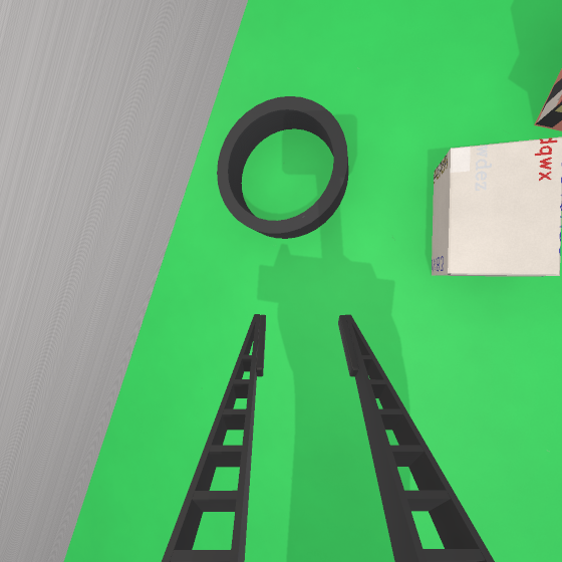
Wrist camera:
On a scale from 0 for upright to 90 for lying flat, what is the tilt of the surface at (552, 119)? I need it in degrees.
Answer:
0 degrees
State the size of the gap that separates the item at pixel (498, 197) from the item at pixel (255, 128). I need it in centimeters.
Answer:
6 cm
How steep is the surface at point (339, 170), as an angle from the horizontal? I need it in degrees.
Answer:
1 degree
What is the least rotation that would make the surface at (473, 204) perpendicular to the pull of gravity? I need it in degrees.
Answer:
0 degrees
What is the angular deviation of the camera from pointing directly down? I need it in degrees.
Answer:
16 degrees
